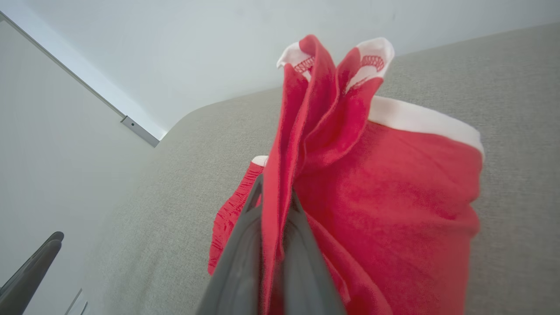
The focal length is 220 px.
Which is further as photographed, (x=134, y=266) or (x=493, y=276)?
(x=134, y=266)

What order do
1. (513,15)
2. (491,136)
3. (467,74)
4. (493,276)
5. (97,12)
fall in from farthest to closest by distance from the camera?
(97,12)
(513,15)
(467,74)
(491,136)
(493,276)

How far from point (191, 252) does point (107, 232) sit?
33.1 centimetres

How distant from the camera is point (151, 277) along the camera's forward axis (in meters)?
0.286

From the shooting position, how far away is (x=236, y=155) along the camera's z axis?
343mm

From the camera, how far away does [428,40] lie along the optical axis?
15.14 inches

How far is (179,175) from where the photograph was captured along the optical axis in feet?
1.359

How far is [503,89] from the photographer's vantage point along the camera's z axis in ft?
0.597

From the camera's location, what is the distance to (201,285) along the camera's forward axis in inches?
9.05

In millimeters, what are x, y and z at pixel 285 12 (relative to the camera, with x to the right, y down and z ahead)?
(11, -341, 445)

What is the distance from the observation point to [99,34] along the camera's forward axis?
691mm

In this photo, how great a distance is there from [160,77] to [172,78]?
57mm

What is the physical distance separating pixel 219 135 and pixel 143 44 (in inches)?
20.18

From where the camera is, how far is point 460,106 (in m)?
0.195

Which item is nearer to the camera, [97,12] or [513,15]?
[513,15]

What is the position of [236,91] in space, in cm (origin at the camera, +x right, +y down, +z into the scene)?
(-13.9, -25.9, 66.9)

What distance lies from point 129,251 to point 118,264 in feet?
0.093

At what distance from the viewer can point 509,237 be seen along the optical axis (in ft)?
0.401

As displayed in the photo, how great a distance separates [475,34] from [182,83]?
783mm

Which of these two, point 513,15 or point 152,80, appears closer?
point 513,15

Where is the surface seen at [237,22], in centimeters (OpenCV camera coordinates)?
(-10.1, -35.9, 50.2)

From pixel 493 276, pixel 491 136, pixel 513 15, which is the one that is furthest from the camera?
pixel 513 15

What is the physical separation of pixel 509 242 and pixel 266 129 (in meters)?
0.298
